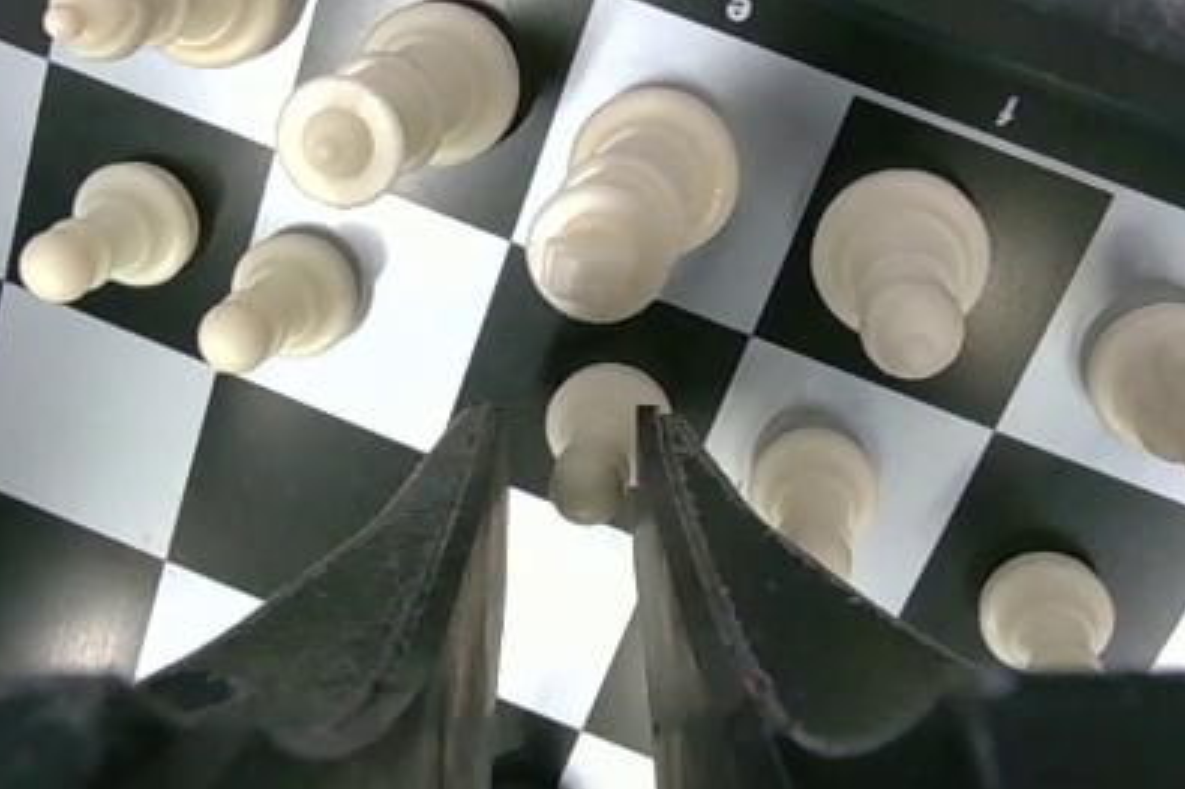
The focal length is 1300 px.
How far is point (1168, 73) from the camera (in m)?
0.144
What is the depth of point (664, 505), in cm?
11.1
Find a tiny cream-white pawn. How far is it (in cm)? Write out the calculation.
Location: (604, 421)
Edges: (562, 513), (624, 366)
Size in the image = sqrt((624 - 562)^2 + (513 - 366)^2) = 160 px
True size: about 2.0 cm
Depth = focal length * true size / size in the image = 1300 * 2.0 / 160 = 16.2 cm
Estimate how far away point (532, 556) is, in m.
0.173
